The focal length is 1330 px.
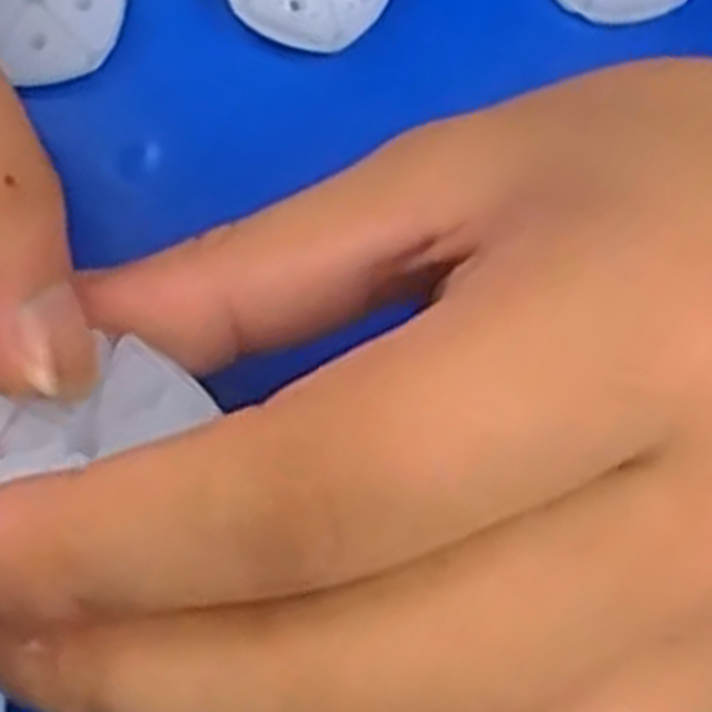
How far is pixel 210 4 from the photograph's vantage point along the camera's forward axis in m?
0.288

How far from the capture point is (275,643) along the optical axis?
5.91 inches

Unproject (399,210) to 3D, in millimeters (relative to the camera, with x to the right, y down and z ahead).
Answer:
(6, -21, 187)

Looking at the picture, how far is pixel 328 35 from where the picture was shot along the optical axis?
0.916 ft

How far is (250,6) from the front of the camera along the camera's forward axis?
0.273 metres

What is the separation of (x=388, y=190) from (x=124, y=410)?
0.049m

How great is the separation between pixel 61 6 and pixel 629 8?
12.5 centimetres

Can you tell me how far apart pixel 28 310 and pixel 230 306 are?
3.0 cm

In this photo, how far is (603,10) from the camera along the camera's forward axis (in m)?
0.291

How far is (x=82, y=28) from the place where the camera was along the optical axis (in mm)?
273

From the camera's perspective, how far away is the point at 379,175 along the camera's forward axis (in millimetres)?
192

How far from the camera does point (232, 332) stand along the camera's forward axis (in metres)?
0.189

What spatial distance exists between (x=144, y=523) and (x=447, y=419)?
34 mm

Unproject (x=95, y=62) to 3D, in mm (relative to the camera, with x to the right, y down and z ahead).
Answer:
(-55, -62, 274)

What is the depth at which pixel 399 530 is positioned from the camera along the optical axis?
14.5cm

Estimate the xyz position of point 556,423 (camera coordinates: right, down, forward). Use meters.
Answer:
(0.022, 0.007, 0.147)

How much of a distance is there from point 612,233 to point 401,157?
0.048 m
